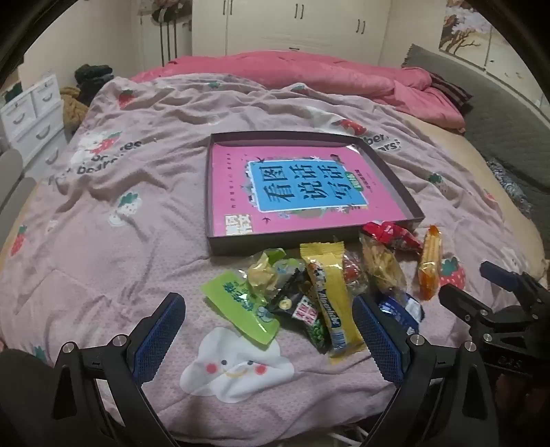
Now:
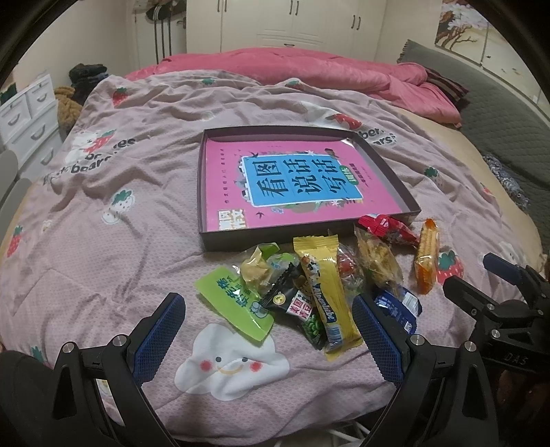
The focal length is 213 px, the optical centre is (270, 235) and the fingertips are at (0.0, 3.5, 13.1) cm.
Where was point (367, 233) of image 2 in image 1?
[372, 240]
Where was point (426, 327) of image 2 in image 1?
[429, 333]
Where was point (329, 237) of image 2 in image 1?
[335, 244]
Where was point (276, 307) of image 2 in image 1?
[282, 312]
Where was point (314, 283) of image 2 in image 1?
[320, 288]
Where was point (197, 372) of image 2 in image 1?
[202, 374]
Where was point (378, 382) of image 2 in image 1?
[381, 386]
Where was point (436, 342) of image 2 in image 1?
[436, 343]
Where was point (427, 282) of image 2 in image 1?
[430, 288]
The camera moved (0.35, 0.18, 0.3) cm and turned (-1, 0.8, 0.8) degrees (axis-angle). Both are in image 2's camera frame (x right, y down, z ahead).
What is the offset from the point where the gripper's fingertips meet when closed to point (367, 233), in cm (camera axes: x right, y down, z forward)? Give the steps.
Same point in image 1: (372, 240)
Lens distortion: small
With the camera's turn undone = (372, 240) rotated by (1, -0.8, -0.8) degrees = (368, 235)
Shift in y = 235 - 233 = 2 px, too small to triangulate
Estimated depth ≈ 20.3 cm
Right of the camera ≈ 10.0 cm
Down from the camera ≈ -0.2 cm
Offset = (right, down, depth) - fingertips = (10.0, -0.2, 20.3) - (0.0, 3.5, 13.1) = (10.0, -3.7, 7.2) cm
Between the fingers? no
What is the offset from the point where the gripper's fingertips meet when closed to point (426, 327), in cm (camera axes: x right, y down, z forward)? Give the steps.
Same point in image 1: (429, 333)
Lens distortion: too large to triangulate
Estimated depth ≈ 17.5 cm
Right of the camera ≈ 17.6 cm
Down from the camera ≈ 10.4 cm
Offset = (right, down, depth) - fingertips = (17.6, 10.4, 17.5) - (0.0, 3.5, 13.1) = (17.6, 6.9, 4.4) cm
Between the fingers? no
